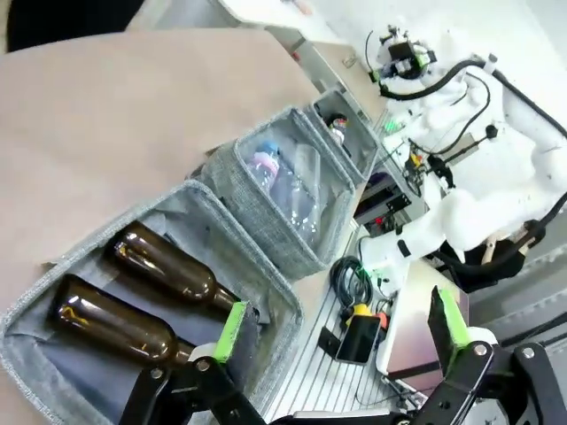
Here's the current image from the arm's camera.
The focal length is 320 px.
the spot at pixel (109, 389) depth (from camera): 24.5 cm
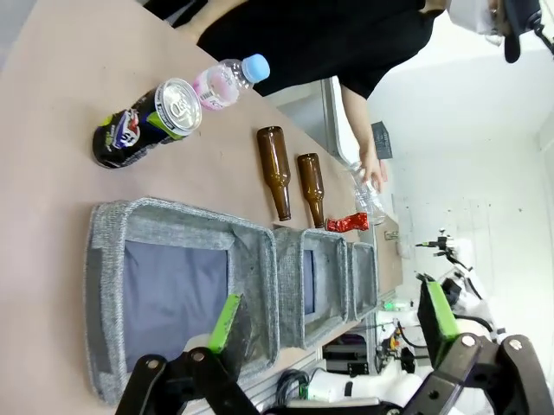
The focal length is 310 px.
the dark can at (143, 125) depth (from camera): 27.5 cm
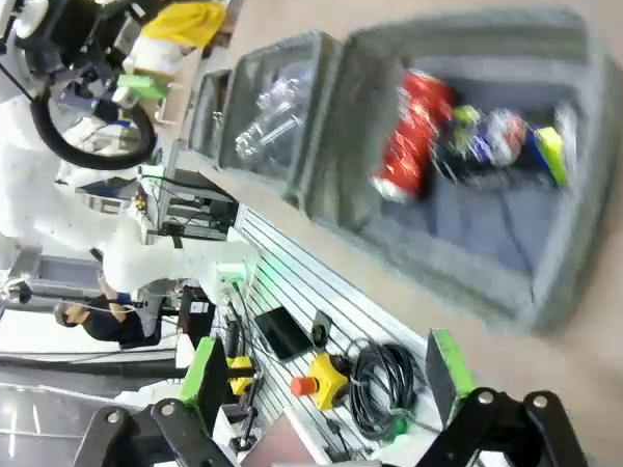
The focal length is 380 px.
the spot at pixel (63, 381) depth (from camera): 290.7 cm
